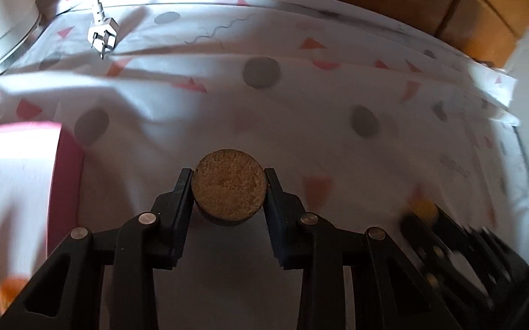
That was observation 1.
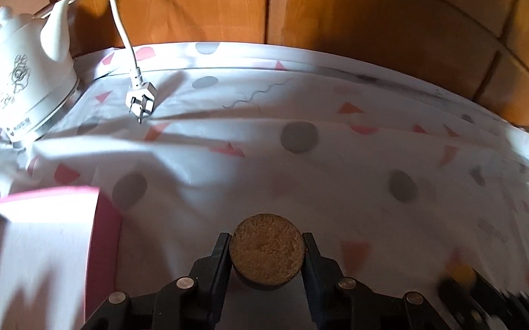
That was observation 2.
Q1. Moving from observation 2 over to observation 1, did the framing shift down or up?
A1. down

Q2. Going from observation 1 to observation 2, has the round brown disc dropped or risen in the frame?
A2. dropped

